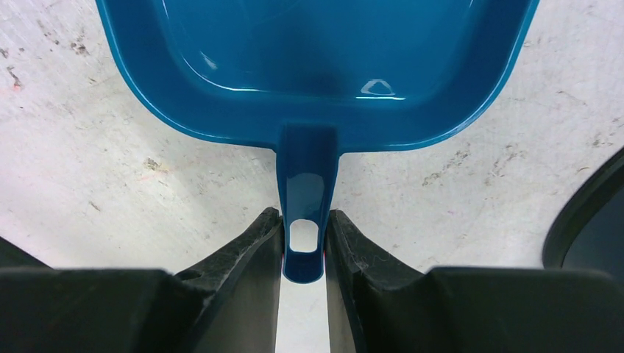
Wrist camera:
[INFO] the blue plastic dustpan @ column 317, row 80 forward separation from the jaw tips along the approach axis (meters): 0.030
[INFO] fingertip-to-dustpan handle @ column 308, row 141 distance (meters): 0.053
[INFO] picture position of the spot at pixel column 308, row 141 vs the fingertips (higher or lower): higher
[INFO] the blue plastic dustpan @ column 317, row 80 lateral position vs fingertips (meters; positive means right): 0.006
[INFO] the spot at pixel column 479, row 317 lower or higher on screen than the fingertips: lower
